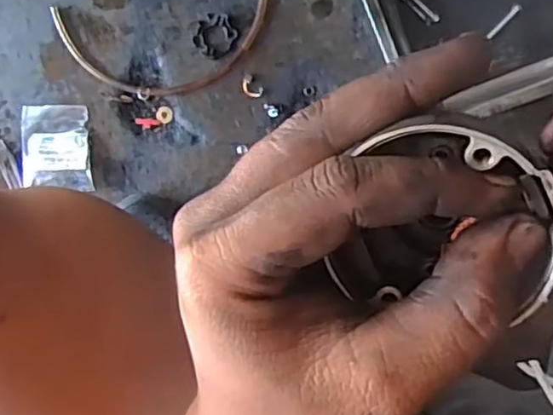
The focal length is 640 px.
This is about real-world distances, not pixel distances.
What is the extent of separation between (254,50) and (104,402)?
44.1 centimetres

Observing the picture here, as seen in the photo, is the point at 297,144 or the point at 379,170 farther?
the point at 297,144

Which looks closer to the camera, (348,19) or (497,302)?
(497,302)

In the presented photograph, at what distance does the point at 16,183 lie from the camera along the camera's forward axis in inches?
25.33

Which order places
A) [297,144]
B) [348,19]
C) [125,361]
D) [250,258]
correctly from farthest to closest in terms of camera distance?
[348,19]
[125,361]
[297,144]
[250,258]

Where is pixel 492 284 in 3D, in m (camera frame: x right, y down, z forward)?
(0.054, 0.019, 0.171)

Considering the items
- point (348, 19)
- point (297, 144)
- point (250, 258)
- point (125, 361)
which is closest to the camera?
point (250, 258)

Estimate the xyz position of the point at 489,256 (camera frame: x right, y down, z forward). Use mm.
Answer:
(53, 12, 171)

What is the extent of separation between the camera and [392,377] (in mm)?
169

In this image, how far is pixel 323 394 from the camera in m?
0.174

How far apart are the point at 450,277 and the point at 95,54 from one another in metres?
0.551

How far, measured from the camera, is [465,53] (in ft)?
0.595

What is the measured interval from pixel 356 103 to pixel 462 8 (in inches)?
19.76

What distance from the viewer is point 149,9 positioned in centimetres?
63.6

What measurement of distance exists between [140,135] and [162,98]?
0.045 meters

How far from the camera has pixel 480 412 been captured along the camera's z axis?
15.29 inches

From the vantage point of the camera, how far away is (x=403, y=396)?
170mm

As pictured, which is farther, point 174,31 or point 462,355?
point 174,31

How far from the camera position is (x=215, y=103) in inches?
25.20

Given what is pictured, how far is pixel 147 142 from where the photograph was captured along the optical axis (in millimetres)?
646

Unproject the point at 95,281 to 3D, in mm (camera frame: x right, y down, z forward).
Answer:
(-77, 32, 269)

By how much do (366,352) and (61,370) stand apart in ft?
0.451

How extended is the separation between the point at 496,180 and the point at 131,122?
523 mm
